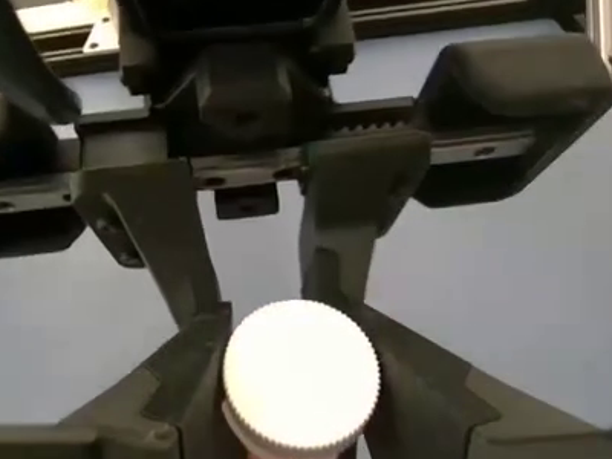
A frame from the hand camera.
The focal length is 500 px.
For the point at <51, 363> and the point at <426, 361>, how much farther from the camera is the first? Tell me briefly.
by 19.6 centimetres
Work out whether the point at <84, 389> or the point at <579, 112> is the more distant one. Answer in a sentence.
I think the point at <84, 389>.
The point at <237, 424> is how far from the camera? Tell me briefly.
Looks like 8.0 centimetres.
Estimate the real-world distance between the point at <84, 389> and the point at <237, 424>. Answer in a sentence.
I'd say 22.3 centimetres.
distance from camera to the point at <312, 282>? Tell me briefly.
Roughly 12.4 centimetres.
